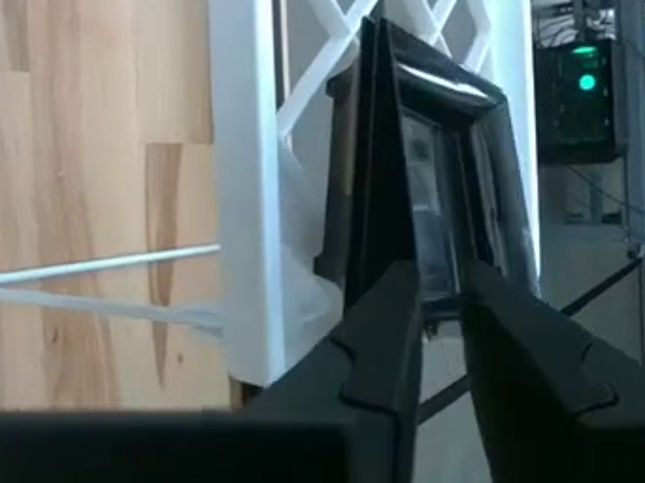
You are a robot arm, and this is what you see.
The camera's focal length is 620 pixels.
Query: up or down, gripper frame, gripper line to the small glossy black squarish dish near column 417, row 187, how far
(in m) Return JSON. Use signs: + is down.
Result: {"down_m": -0.008}
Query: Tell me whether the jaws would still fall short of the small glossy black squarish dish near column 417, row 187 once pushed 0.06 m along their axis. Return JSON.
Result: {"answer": false}
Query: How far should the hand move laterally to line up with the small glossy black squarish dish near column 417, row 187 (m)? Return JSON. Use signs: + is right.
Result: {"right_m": -0.003}
